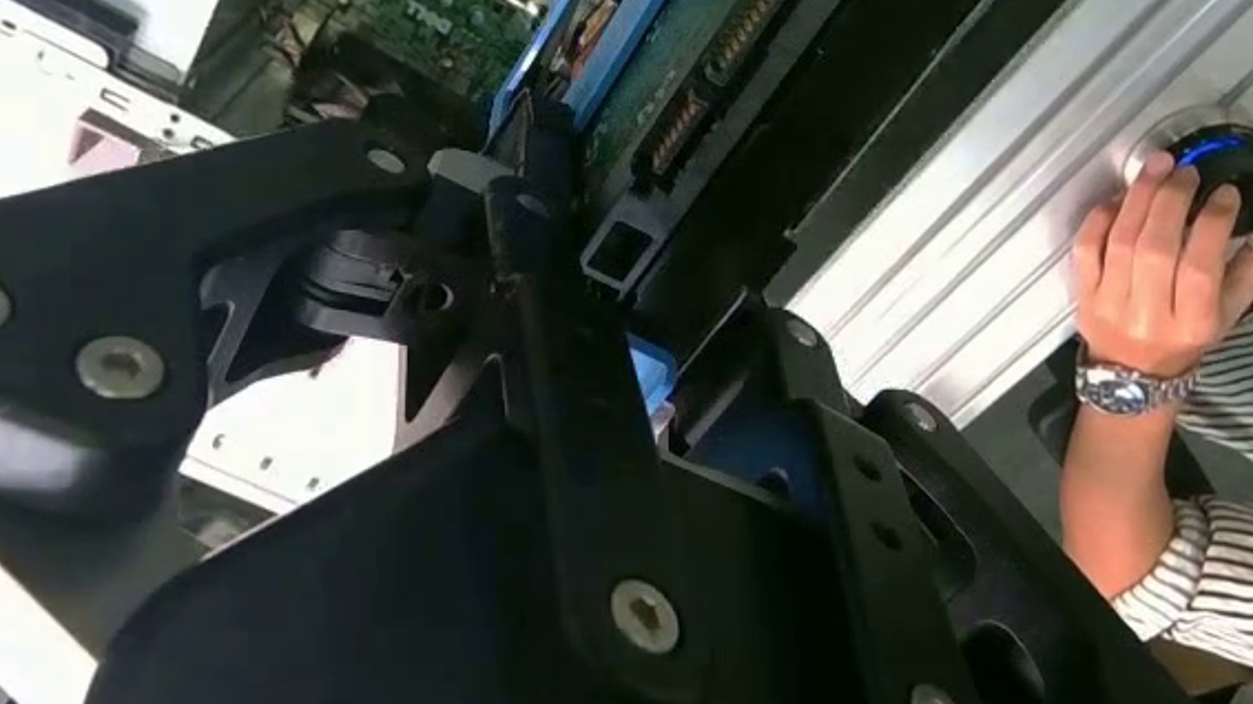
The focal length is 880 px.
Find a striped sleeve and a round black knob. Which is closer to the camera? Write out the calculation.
Striped sleeve: at (1209, 594), depth ≈ 68.3 cm
Round black knob: at (1227, 151), depth ≈ 48.1 cm
Comparison: 48.1 < 68.3
Closer to the camera: round black knob
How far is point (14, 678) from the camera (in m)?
0.063
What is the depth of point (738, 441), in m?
0.113
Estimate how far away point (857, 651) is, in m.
0.071
